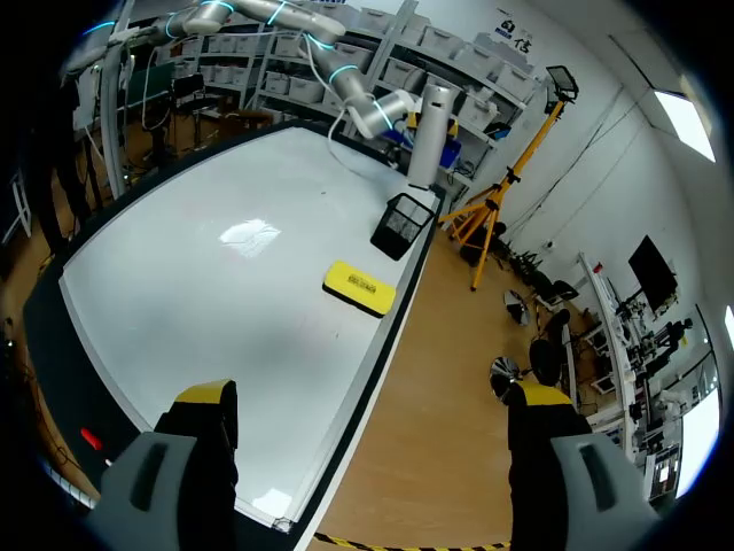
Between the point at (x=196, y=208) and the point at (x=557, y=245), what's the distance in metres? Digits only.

3.17

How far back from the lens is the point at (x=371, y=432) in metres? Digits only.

0.95

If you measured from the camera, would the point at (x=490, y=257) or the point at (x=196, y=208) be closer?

point at (x=196, y=208)

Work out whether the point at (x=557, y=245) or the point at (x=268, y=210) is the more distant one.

point at (x=557, y=245)

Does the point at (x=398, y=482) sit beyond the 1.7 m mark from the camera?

Nope

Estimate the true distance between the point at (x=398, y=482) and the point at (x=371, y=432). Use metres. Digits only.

0.30

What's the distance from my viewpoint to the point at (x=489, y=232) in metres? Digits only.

1.67

